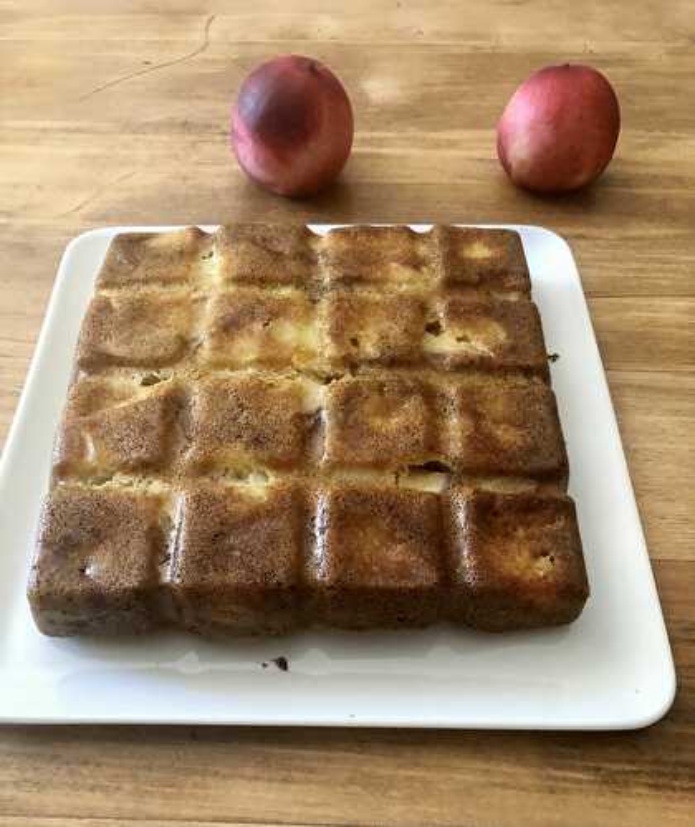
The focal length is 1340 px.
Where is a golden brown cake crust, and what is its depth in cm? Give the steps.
Location: (306, 439)
Edge pixels: (53, 463), (555, 424)
Apparent size = sqrt((555 - 53)**2 + (463 - 424)**2) = 504 px
Physical size ~ 20.8 cm
Distance from the camera = focal length * physical size / apparent size = 1340 * 20.8 / 504 = 55.3 cm
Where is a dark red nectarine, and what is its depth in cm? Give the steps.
Location: (292, 126)
Edge pixels: (290, 55), (293, 194)
Apparent size = sqrt((293 - 290)**2 + (194 - 55)**2) = 139 px
Physical size ~ 7.3 cm
Distance from the camera = focal length * physical size / apparent size = 1340 * 7.3 / 139 = 70.4 cm
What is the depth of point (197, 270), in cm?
62.9
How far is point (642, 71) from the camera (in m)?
0.836
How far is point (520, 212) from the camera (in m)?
0.735
